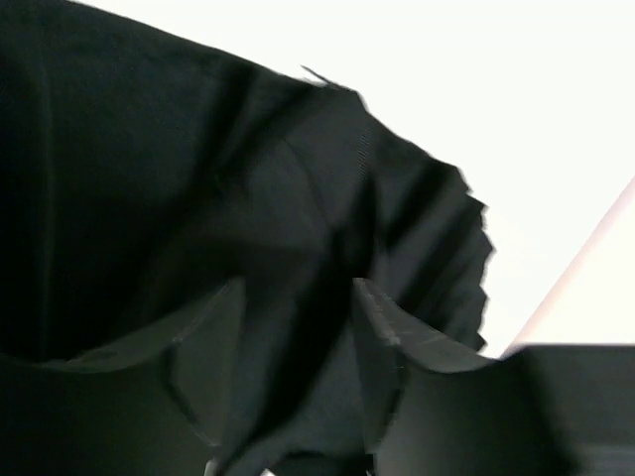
Q: camera to the clothing located at (199, 178) distance pls
Measure in centimetres.
A: 15.4 cm or so.
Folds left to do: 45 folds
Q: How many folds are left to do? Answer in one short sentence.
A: There are 45 folds left to do.
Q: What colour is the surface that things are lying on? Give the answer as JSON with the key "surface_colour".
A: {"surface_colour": "white"}
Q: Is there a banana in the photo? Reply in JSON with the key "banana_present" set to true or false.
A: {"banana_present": false}
Q: I'd like to know the distance between the clothing located at (199, 178) and the point at (167, 320). Measure in centimetres.
A: roughly 7.2 cm
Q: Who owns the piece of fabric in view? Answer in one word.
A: Unknown
